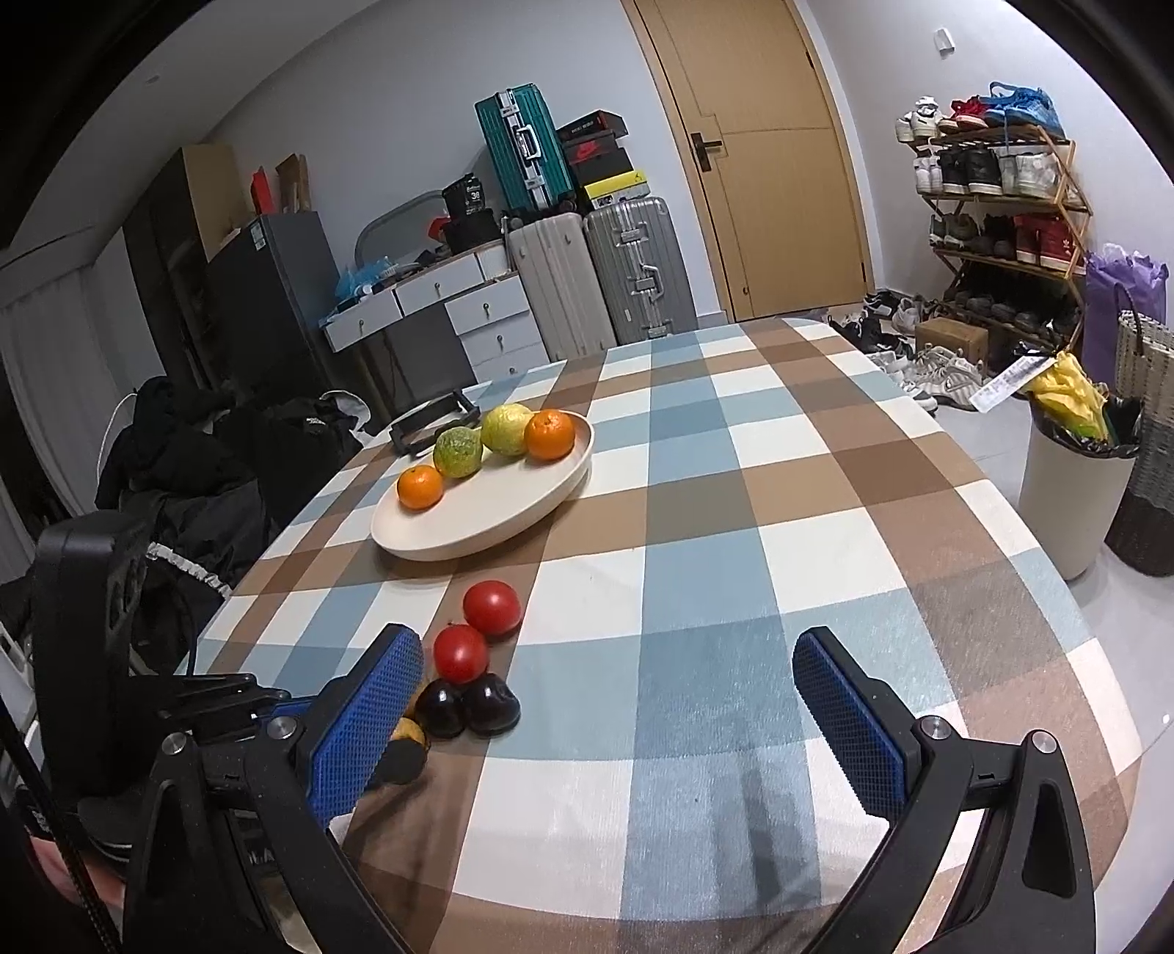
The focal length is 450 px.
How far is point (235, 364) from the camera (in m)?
1.916
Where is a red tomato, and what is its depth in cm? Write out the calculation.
Pixel: (491, 604)
Endpoints: (479, 582), (505, 634)
Apparent size = √((505 - 479)² + (634 - 582)²) = 58 px
Physical size ≈ 3.1 cm
Distance from the camera = focal length × physical size / apparent size = 450 × 3.1 / 58 = 24.1 cm
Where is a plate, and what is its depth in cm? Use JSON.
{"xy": [483, 508], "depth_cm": 36.1}
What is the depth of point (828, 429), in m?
0.320
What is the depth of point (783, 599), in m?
0.206
